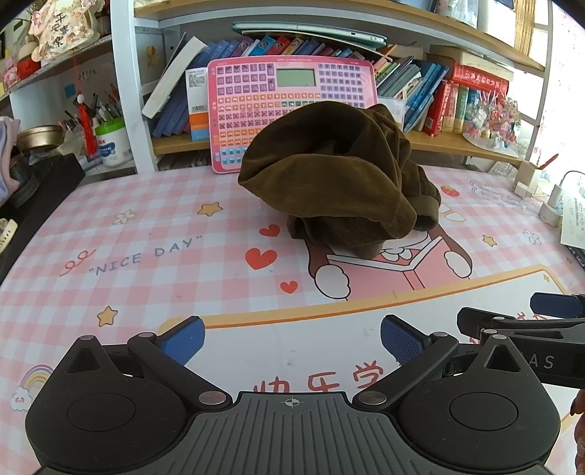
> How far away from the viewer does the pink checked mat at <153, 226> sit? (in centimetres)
Somewhere near 33.1 centimetres.
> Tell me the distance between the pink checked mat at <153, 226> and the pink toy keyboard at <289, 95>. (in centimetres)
Roughly 31.1 centimetres.
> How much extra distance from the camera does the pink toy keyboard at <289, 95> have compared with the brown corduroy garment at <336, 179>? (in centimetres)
The pink toy keyboard at <289, 95> is farther by 19.3 centimetres.
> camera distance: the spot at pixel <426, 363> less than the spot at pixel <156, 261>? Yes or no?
yes
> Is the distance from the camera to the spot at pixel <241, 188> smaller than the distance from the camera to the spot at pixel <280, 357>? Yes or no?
no
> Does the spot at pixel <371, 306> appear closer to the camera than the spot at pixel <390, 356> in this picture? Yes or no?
no
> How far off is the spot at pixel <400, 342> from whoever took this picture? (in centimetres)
Somewhere near 11.4 centimetres.
